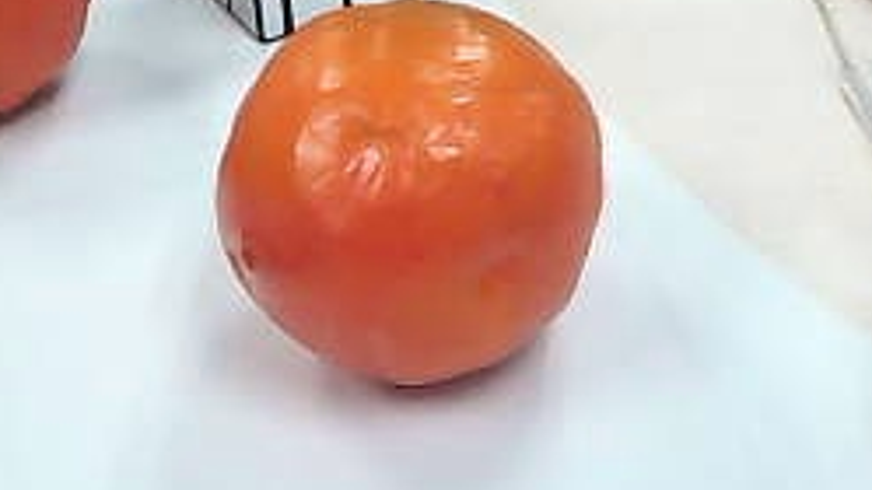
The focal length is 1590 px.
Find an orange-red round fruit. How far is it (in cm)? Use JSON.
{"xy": [411, 159], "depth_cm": 28.8}
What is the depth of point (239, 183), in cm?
30.5
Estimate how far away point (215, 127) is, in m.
0.417
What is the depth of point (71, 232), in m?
0.380
